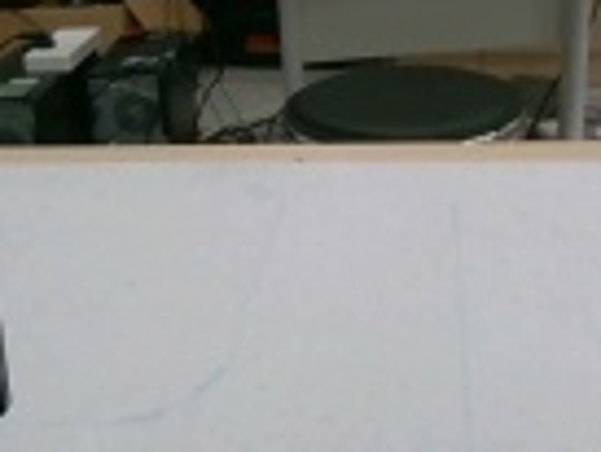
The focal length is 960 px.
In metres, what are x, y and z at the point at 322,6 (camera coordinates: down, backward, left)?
(-0.442, -1.914, -0.044)

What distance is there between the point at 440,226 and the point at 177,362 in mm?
126

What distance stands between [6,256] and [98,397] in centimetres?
11.2

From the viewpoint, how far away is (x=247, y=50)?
3055 millimetres

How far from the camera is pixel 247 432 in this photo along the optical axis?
0.26m

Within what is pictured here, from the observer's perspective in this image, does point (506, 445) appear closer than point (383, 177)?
Yes

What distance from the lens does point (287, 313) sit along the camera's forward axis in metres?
0.32

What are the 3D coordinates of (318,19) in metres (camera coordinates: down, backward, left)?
(-0.418, -1.926, -0.036)

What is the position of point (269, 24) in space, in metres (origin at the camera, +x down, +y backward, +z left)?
(-0.637, -3.002, 0.096)

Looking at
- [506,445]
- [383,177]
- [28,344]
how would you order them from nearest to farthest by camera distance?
[506,445] < [28,344] < [383,177]

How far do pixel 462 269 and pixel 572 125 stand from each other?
1.75 metres

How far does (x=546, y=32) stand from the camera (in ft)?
6.53

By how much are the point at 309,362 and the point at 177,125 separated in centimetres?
165.5

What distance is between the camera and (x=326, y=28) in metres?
1.94

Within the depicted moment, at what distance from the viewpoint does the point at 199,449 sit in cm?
25.6

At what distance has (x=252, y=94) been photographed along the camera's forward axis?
280.9cm

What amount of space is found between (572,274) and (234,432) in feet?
0.45

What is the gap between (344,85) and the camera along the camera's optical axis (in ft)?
4.37

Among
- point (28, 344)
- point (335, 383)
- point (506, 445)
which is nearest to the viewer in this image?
point (506, 445)

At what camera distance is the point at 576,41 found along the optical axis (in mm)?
1927

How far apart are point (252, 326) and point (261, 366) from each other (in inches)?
0.94

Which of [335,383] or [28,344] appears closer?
[335,383]
